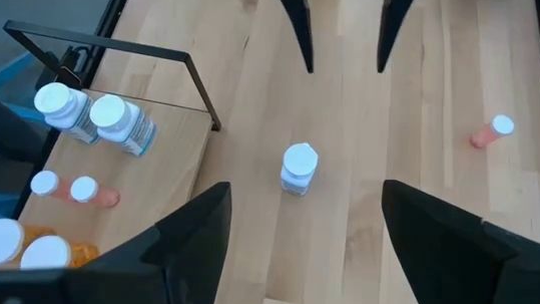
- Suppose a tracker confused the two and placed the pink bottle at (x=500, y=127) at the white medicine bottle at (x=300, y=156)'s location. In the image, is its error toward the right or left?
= left
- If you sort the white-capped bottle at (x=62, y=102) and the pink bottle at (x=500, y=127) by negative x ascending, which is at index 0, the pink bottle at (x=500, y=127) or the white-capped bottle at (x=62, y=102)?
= the pink bottle
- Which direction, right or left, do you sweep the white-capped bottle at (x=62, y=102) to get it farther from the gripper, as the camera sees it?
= left
